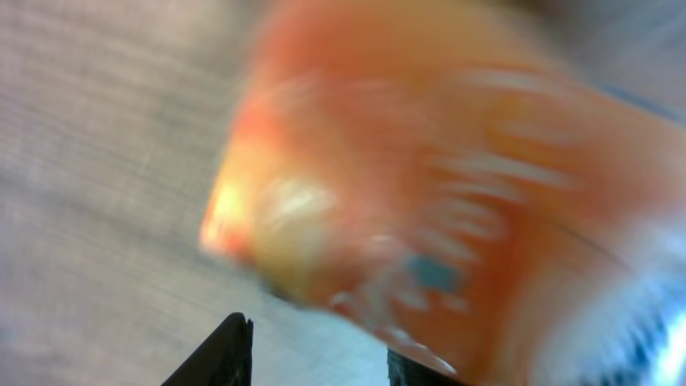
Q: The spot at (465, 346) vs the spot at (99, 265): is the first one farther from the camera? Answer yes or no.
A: no
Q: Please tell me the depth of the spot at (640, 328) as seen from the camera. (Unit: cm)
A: 7.8
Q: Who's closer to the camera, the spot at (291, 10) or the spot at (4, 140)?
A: spot at (291, 10)
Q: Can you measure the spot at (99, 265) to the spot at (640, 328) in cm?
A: 14.8
